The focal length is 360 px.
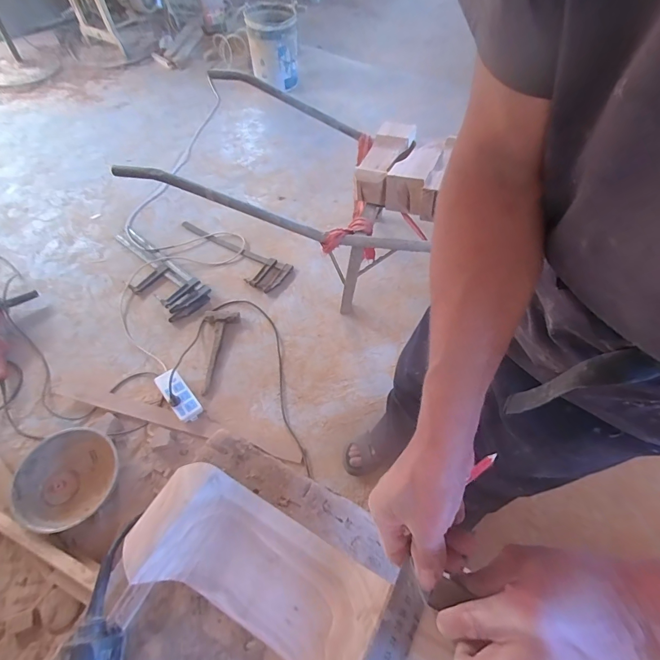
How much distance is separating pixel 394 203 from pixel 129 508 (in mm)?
1189

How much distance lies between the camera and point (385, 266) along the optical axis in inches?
61.21

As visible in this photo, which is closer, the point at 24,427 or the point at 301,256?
the point at 24,427

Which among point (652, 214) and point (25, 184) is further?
point (25, 184)

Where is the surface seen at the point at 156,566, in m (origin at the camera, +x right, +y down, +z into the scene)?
(-0.153, 0.207, 0.312)

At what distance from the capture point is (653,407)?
40.9 centimetres

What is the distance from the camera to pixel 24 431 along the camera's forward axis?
1.13 meters

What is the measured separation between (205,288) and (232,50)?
159.2 cm

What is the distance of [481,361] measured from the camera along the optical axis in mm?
298

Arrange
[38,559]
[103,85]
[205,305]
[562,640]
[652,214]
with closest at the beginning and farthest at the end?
[652,214] < [562,640] < [38,559] < [205,305] < [103,85]

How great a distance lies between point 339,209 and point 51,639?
174.0 cm

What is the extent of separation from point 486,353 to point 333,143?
2.02 meters

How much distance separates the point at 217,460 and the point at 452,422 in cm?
31.0

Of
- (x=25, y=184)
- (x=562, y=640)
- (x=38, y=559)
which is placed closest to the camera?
(x=562, y=640)

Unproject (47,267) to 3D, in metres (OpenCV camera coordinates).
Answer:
(-1.152, -0.256, 1.453)

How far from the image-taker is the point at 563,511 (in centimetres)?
110.5

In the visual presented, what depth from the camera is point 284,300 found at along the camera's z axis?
1435 mm

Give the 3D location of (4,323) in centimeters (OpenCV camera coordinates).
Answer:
(-112.4, -2.2, 123.0)

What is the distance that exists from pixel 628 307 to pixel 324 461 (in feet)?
3.27

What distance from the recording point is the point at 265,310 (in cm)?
140.6

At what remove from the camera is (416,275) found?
152.6 cm

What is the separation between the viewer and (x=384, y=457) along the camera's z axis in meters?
1.08

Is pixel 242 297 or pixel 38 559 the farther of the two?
pixel 242 297
